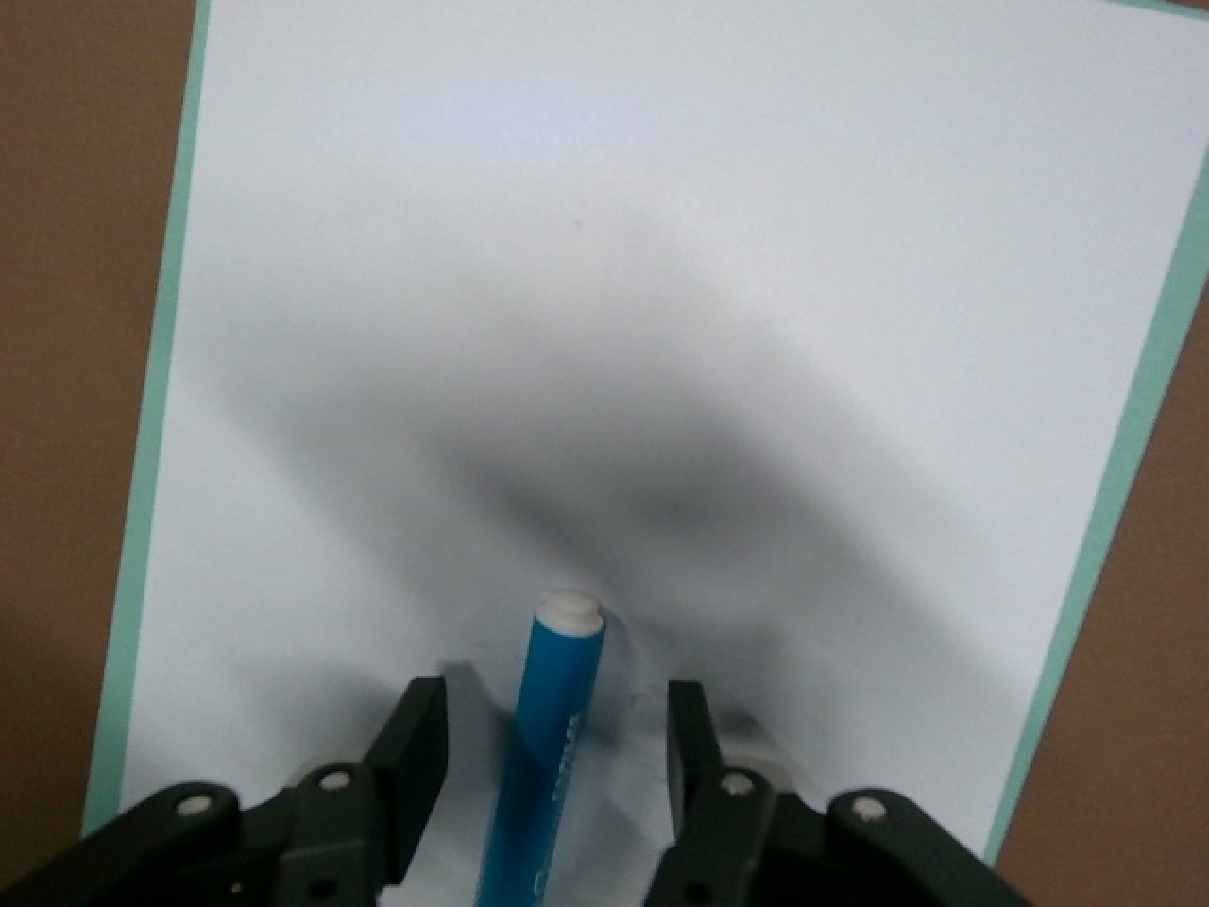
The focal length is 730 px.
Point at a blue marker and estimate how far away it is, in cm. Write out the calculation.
Location: (569, 624)
Endpoints: (511, 745), (570, 758)
Size in the image = √((570 - 511)² + (758 - 745)²) = 60 px
Physical size ≈ 1.4 cm
Distance = focal length × physical size / size in the image = 730 × 1.4 / 60 = 17.0 cm
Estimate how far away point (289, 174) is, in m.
0.161
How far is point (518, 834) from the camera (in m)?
0.165
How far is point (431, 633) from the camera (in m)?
0.174
